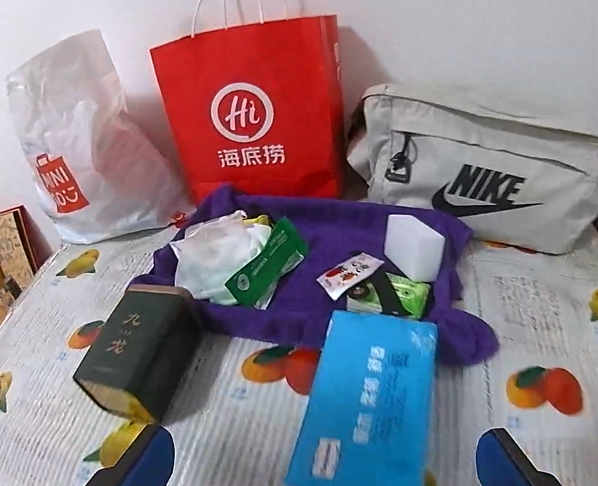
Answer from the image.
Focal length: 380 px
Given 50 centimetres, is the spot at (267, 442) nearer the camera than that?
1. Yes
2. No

1.

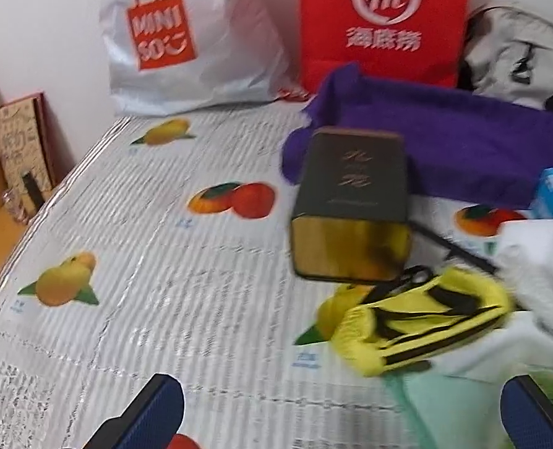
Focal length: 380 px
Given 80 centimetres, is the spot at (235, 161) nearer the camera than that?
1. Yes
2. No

1.

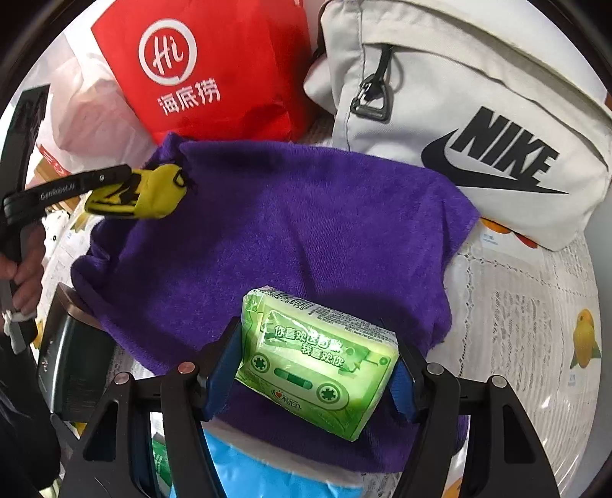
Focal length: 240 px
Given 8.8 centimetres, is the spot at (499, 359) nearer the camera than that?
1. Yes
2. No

2.

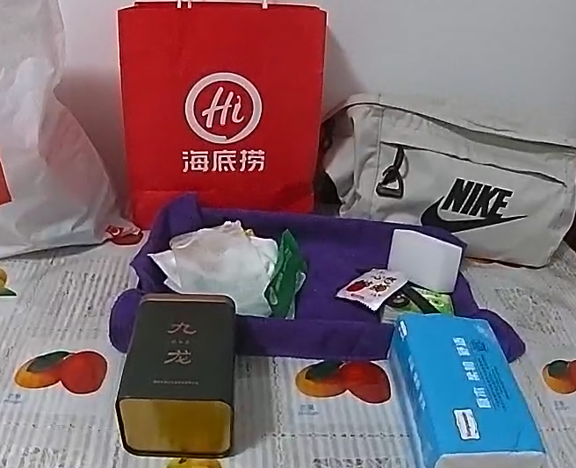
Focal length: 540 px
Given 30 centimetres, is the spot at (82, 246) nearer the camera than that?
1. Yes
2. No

2.

